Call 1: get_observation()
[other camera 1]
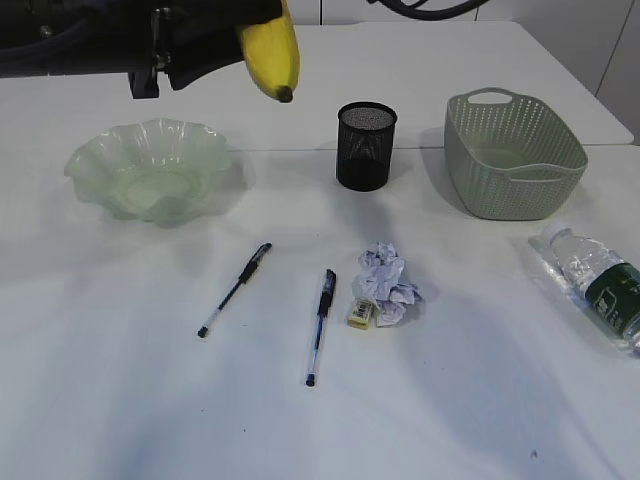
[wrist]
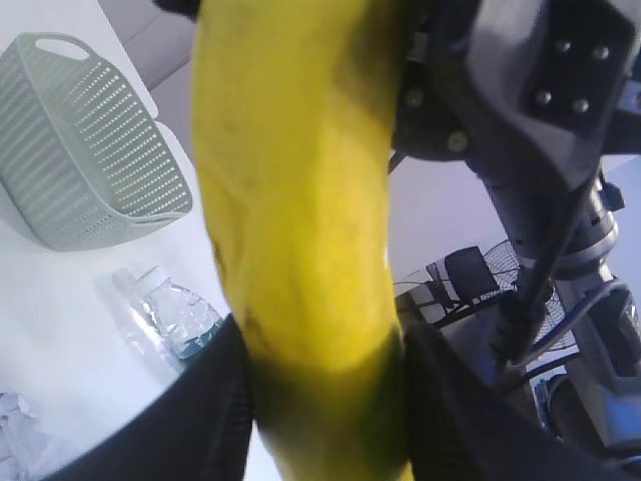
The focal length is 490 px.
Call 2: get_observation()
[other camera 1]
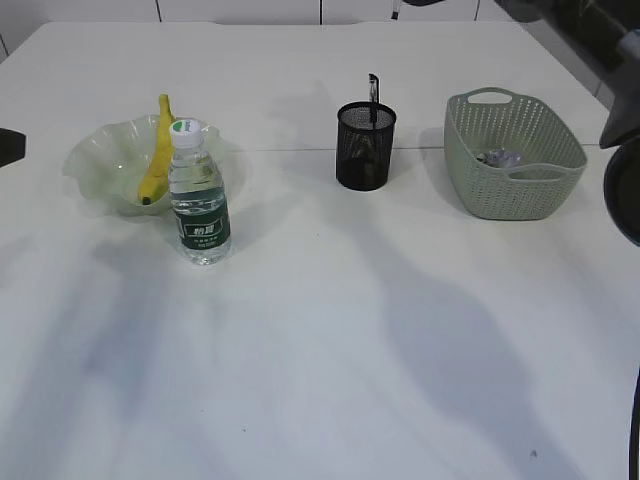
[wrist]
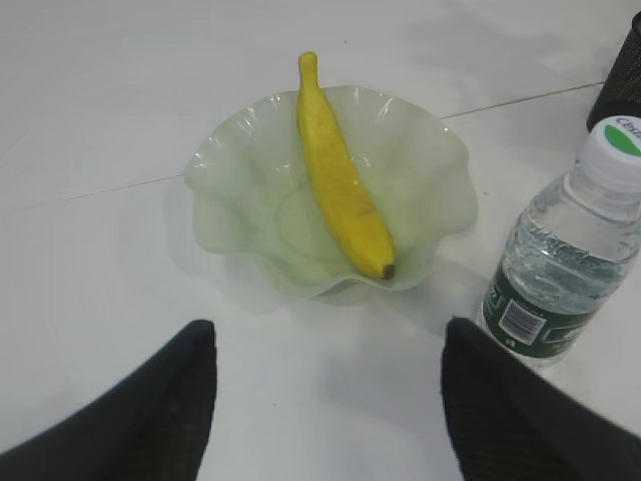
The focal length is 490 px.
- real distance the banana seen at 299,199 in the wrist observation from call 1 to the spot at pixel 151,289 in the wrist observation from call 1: 19in
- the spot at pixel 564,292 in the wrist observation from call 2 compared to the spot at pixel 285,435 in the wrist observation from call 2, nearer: The spot at pixel 564,292 in the wrist observation from call 2
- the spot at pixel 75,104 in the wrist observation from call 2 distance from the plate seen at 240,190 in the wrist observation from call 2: 10in
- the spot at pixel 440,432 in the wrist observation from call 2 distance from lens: 12in
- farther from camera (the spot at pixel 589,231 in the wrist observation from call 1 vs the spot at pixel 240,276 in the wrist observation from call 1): The spot at pixel 589,231 in the wrist observation from call 1
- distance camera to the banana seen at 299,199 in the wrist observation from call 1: 3in
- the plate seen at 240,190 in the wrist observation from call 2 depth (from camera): 16in
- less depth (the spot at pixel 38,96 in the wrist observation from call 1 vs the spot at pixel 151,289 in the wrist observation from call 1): The spot at pixel 38,96 in the wrist observation from call 1
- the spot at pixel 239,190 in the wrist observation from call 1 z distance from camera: 3in
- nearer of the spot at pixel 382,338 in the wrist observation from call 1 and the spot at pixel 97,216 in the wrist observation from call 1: The spot at pixel 382,338 in the wrist observation from call 1
